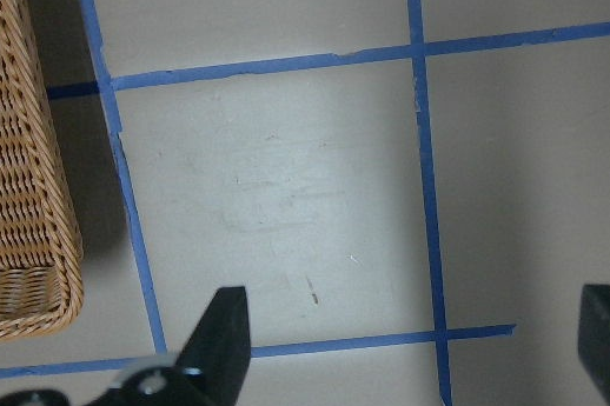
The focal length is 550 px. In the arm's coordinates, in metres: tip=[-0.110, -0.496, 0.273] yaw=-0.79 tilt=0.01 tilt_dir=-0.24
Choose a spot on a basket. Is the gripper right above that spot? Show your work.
Basket: at (24, 180)
Where the gripper would land: (394, 144)
Gap right in the image ≈ -0.281 m
Gap up in the image ≈ -0.020 m
Image right, in the arm's axes = (cos(yaw), sin(yaw)) = (cos(-0.79), sin(-0.79)) = (0.704, -0.710)
Image up, in the arm's axes = (-sin(yaw), cos(yaw)) = (0.710, 0.704)
Move = gap right × image right + gap up × image up = -0.281 × (0.704, -0.710) + (-0.020) × (0.710, 0.704) = (-0.212, 0.185) m
Goal = tip + move = (-0.110, -0.496) + (-0.212, 0.185) = (-0.322, -0.311) m
Length of the move = √((-0.212)² + 0.185²) = 0.281 m
Lined up (within 0.02 m)? 0.281 ≥ 0.02, so no
